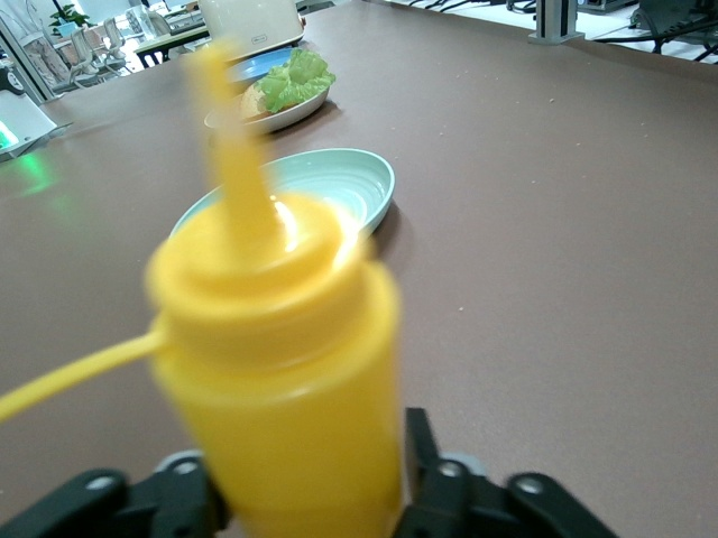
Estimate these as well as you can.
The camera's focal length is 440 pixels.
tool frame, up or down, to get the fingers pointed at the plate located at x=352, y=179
It's up in the gripper's frame.
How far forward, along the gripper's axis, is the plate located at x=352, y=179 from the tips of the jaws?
253 mm in the pointing direction.
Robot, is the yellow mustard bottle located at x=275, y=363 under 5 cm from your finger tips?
No.
